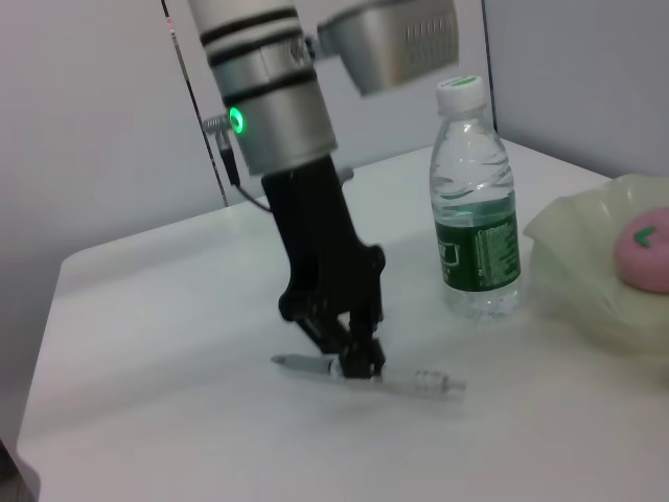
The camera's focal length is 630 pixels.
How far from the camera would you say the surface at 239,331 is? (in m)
Roughly 0.553 meters.
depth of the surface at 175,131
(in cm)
Roughly 81.9 centimeters from the viewpoint.
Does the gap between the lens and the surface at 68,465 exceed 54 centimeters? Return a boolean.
False
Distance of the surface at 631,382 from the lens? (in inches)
About 15.6 inches from the camera.
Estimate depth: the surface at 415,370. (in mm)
The surface at 415,370 sits about 448 millimeters away.
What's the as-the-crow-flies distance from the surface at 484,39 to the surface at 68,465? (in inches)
29.1 inches or so.
